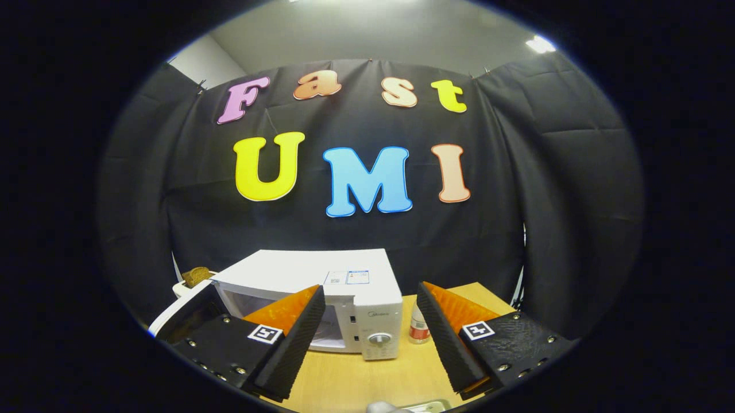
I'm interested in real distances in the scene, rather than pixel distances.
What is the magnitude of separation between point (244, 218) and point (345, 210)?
426 mm

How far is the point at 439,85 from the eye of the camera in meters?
0.736

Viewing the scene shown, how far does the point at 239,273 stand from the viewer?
1.004 ft

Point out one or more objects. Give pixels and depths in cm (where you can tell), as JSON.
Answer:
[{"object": "microwave", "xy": [321, 281]}, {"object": "small bottle", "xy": [420, 327], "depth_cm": 32.8}]

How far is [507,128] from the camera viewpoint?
0.649 meters

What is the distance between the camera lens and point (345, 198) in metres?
0.690

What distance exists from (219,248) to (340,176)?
652 mm

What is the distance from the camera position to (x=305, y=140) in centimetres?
66.3

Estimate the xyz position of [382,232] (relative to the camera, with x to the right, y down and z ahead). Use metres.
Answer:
(0.057, 0.094, 0.708)

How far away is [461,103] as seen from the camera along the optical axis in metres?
0.750

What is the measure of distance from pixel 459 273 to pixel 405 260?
0.976 feet

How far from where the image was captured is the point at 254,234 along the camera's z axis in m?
0.640

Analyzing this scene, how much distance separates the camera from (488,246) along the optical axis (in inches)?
29.48

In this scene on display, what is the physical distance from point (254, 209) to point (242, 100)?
0.660 metres

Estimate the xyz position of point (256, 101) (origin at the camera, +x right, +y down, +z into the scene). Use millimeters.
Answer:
(-543, -608, 618)
